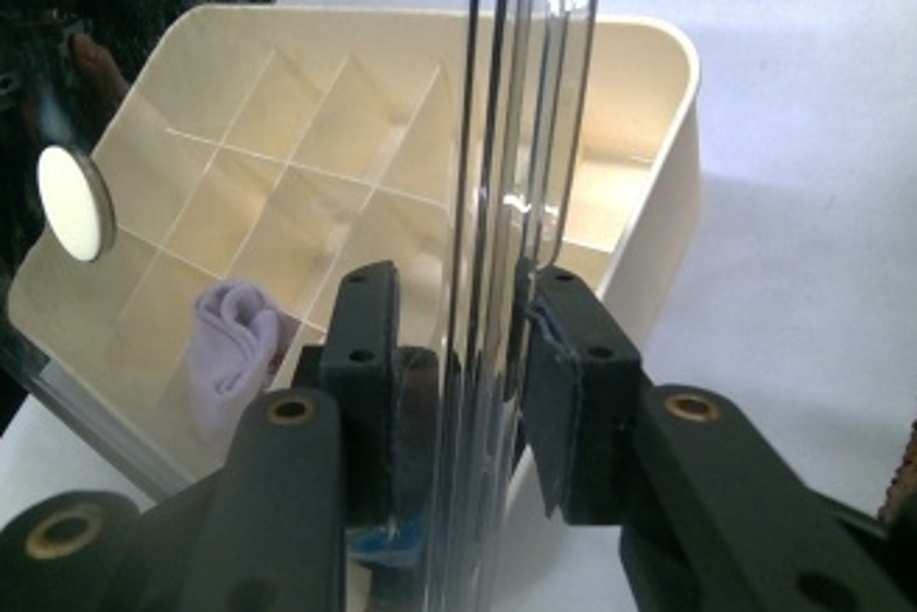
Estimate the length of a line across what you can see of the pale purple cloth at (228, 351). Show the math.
Real span ≈ 6.0 cm
Edges: (193, 422), (259, 290)
Span in pixels = √((259 − 193)² + (422 − 290)²) = 148 px
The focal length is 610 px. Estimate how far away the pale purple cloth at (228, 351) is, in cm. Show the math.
Depth = focal length × real span / span in pixels = 610 × 6.0 / 148 = 24.7 cm
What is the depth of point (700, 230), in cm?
23.1
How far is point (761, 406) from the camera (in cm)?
19.9
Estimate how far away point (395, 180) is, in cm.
25.5
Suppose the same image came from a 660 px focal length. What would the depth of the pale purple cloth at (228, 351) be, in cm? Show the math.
Depth = focal length × real span / span in pixels = 660 × 6.0 / 148 = 26.8 cm
